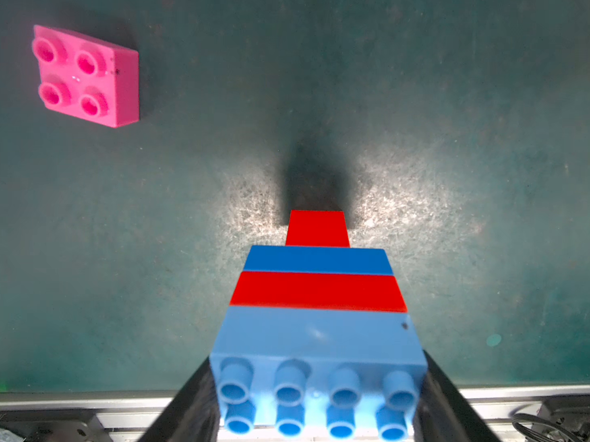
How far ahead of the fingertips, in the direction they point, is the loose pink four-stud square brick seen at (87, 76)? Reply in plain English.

The remaining forward travel before the fingers are even with the loose pink four-stud square brick seen at (87, 76) is 6.7 cm.

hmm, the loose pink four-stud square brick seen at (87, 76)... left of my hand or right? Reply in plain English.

Relative to the gripper, the loose pink four-stud square brick seen at (87, 76) is on the left.

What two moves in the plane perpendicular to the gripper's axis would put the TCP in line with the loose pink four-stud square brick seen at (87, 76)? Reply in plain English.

To center the loose pink four-stud square brick seen at (87, 76) on the tool axis, the gripper moves 9.7 cm left and 8.7 cm up.

